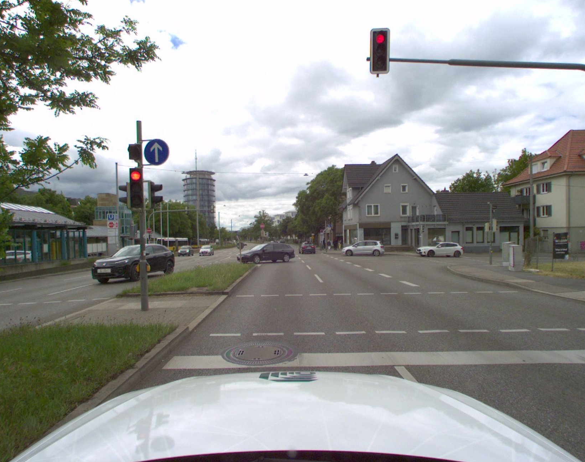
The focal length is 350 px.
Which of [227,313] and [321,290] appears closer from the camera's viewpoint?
[227,313]

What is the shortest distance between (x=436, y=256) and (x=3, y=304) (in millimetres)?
33086

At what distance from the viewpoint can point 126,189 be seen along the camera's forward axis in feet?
25.2

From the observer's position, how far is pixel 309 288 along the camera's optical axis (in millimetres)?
11254

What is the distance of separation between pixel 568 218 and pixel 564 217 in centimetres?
55

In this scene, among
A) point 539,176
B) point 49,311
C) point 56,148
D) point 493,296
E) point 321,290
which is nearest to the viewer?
point 56,148

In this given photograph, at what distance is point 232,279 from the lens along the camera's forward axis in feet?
38.6

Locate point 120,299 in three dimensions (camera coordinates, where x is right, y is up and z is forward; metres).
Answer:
(-4.73, -1.85, 9.25)

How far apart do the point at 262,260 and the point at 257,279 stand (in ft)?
36.3

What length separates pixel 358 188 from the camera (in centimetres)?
4744

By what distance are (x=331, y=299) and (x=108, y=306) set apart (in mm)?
5615

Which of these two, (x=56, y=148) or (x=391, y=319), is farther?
(x=391, y=319)

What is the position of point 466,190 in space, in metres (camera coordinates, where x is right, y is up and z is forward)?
(25.29, 5.82, 51.32)

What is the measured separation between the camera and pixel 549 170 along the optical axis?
43.4 m

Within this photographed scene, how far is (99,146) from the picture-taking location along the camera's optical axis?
147 inches

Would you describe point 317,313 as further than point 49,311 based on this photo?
No

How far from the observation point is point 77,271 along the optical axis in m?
23.6

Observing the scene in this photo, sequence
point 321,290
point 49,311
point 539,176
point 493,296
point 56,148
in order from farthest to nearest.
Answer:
point 539,176
point 321,290
point 493,296
point 49,311
point 56,148

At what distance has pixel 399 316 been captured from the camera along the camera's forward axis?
7.09 m

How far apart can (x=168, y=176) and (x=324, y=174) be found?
56.3 m

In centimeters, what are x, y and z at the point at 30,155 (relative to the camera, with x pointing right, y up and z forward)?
(-257, 73, 333)

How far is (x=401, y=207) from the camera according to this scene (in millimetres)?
44158

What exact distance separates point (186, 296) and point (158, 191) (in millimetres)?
3175
